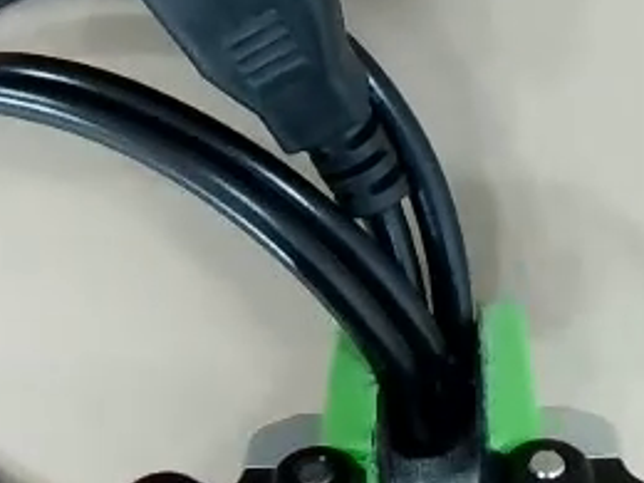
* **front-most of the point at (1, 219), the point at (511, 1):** The point at (511, 1).
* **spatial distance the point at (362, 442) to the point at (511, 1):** 2.9 inches.
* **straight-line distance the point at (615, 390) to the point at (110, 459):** 4.3 inches.
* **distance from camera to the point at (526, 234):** 6.3 inches.
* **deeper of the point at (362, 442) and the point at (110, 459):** The point at (110, 459).
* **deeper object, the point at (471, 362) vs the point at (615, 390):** The point at (615, 390).
